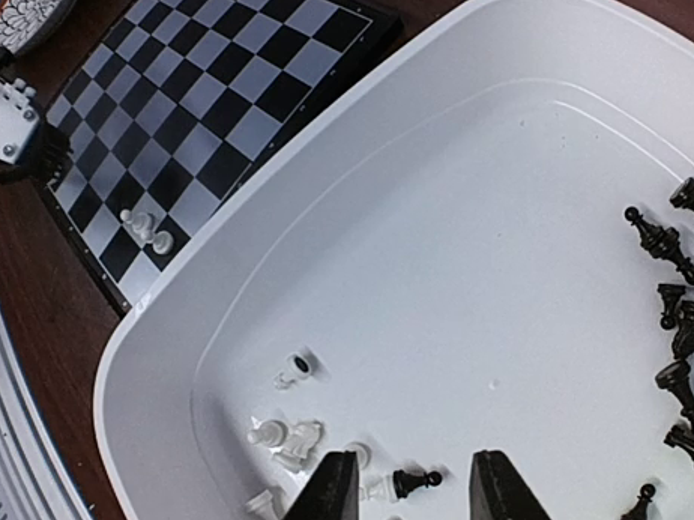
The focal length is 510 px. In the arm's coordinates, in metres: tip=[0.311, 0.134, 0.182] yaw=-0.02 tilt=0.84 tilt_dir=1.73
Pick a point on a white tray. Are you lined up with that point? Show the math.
White tray: at (436, 238)
Going straight down, the gripper lands at: (480, 433)
Offset right in the image ≈ -0.019 m
Offset up in the image ≈ 0.109 m
Image right, in the arm's axes = (cos(yaw), sin(yaw)) = (cos(-0.02), sin(-0.02)) = (1.000, -0.020)
Image up, in the arm's axes = (-sin(yaw), cos(yaw)) = (0.020, 1.000)
Move = offset right × image right + offset up × image up = -0.019 × (1.000, -0.020) + 0.109 × (0.020, 1.000) = (-0.017, 0.109) m
Goal = tip + move = (0.311, 0.134) + (-0.017, 0.109) = (0.294, 0.243) m
Distance to move = √((-0.017)² + 0.109²) = 0.110 m
Lined up (within 0.02 m)? 0.110 ≥ 0.02, so no
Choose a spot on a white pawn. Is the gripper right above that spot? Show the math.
White pawn: at (269, 433)
Going straight down, the gripper lands at: (480, 433)
Offset right in the image ≈ -0.119 m
Offset up in the image ≈ -0.001 m
Image right, in the arm's axes = (cos(yaw), sin(yaw)) = (cos(-0.02), sin(-0.02)) = (1.000, -0.020)
Image up, in the arm's axes = (-sin(yaw), cos(yaw)) = (0.020, 1.000)
Move = offset right × image right + offset up × image up = -0.119 × (1.000, -0.020) + (-0.001) × (0.020, 1.000) = (-0.119, 0.001) m
Goal = tip + move = (0.311, 0.134) + (-0.119, 0.001) = (0.192, 0.135) m
Distance to move = √((-0.119)² + 0.001²) = 0.119 m
Lined up (within 0.02 m)? 0.119 ≥ 0.02, so no
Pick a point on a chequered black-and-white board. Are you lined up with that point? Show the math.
Chequered black-and-white board: at (233, 50)
Going straight down, the gripper lands at: (480, 433)
Offset right in the image ≈ -0.164 m
Offset up in the image ≈ 0.265 m
Image right, in the arm's axes = (cos(yaw), sin(yaw)) = (cos(-0.02), sin(-0.02)) = (1.000, -0.020)
Image up, in the arm's axes = (-sin(yaw), cos(yaw)) = (0.020, 1.000)
Move = offset right × image right + offset up × image up = -0.164 × (1.000, -0.020) + 0.265 × (0.020, 1.000) = (-0.159, 0.268) m
Goal = tip + move = (0.311, 0.134) + (-0.159, 0.268) = (0.152, 0.402) m
Distance to move = √((-0.159)² + 0.268²) = 0.312 m
Lined up (within 0.02 m)? 0.312 ≥ 0.02, so no
